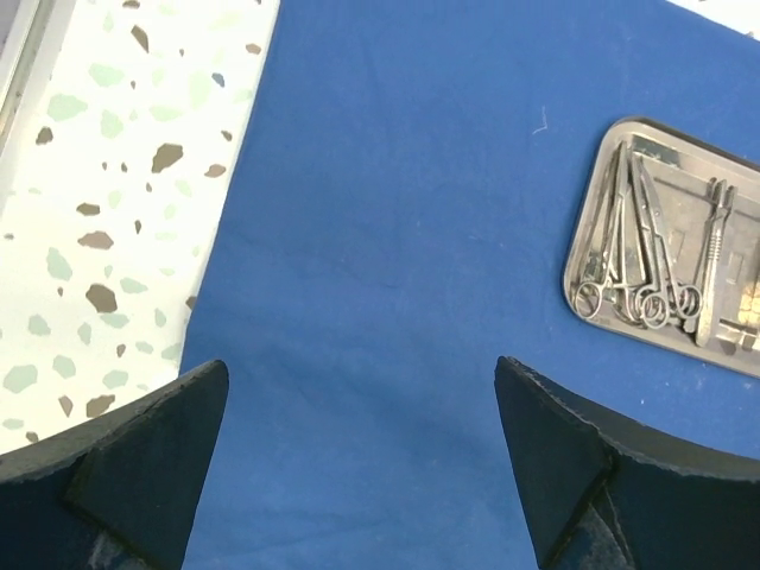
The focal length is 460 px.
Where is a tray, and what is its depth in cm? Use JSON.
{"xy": [692, 303], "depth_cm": 37.4}
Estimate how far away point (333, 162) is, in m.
0.321
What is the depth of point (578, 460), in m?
0.089
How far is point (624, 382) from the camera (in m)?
0.362
